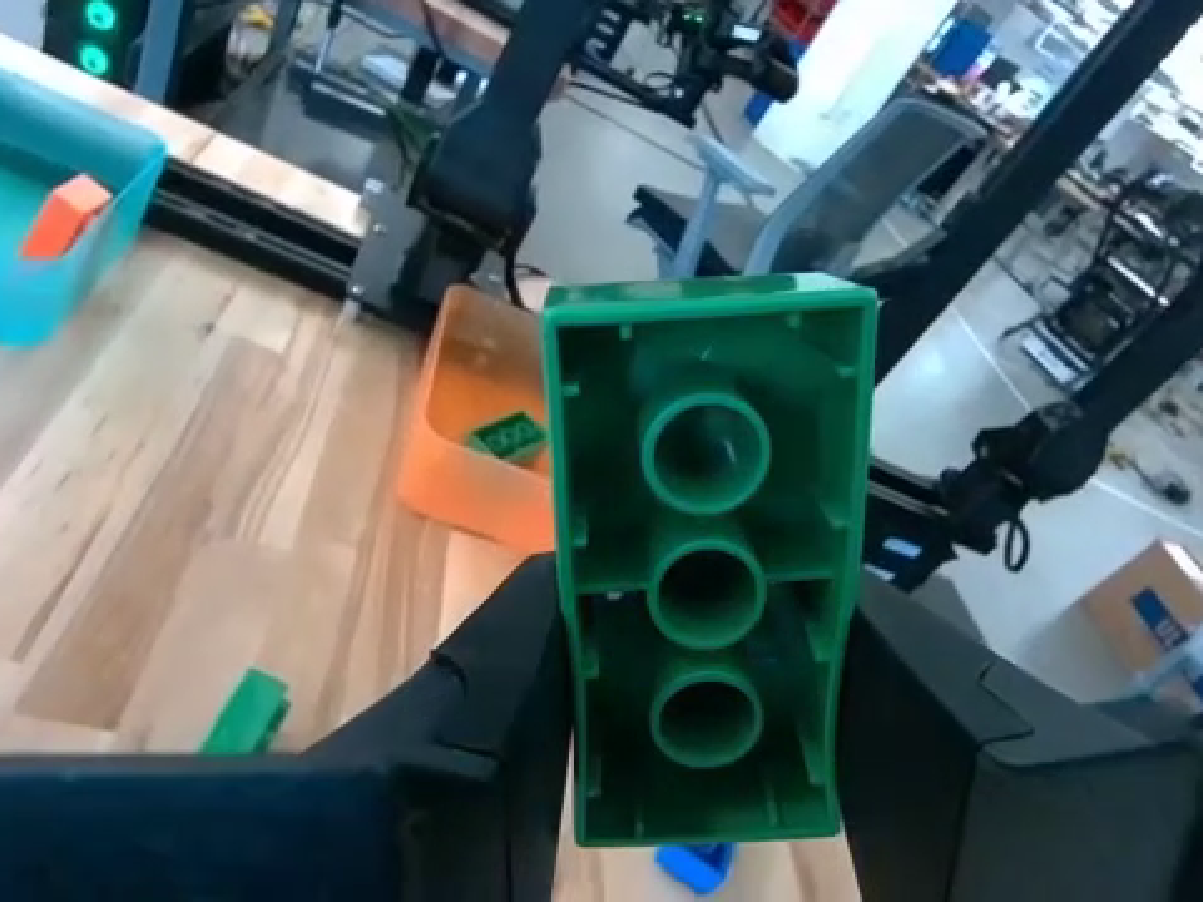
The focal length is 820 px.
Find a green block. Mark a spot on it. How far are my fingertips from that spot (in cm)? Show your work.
Where the fingertips would meet: at (694, 601), depth ≈ 11.0 cm
Green block: at (705, 367), depth ≈ 8.6 cm
Forward = object depth − fingertip depth = 8.6 − 11.0 = -2.4 cm
Right of the fingertips ≈ -0.1 cm
Down from the fingertips ≈ -2.9 cm
Straight-line distance = √(forward² + right² + down²) = √((-2.4)² + (-0.1)² + (-2.9)²) = 3.8 cm
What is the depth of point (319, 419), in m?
0.533
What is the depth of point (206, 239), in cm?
60.3
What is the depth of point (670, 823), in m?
0.095
